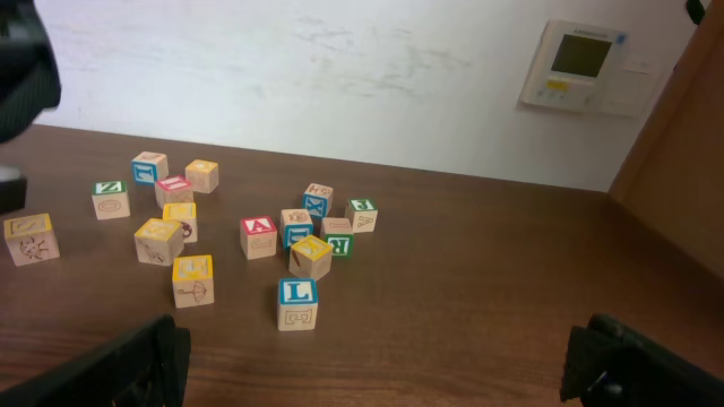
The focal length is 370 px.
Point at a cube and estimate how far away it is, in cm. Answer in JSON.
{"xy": [258, 237], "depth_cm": 36.6}
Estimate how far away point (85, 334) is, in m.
0.271
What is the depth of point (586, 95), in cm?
62.7
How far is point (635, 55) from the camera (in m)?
0.602
